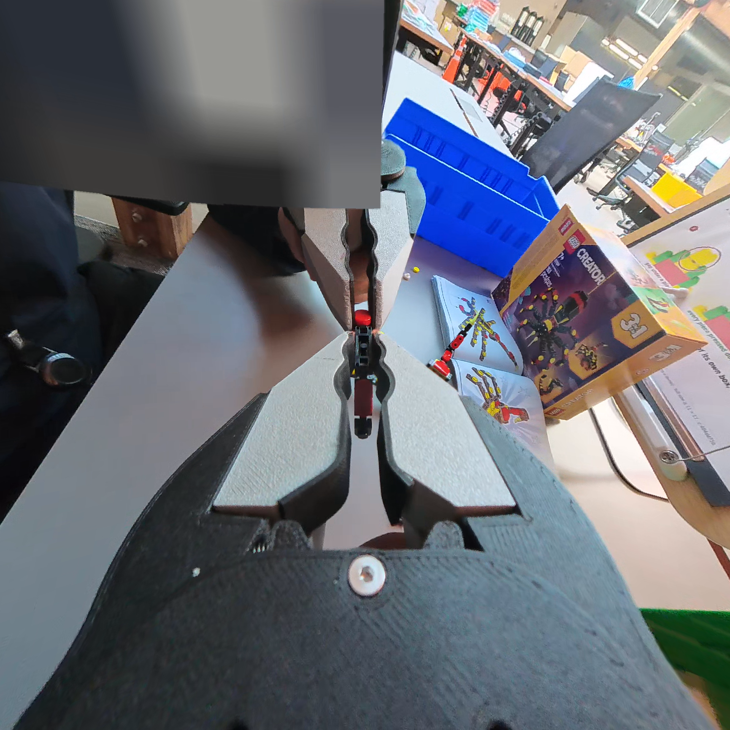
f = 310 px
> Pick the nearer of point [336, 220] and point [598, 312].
point [336, 220]
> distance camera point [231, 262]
around 29.9 centimeters
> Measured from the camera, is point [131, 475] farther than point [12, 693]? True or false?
true
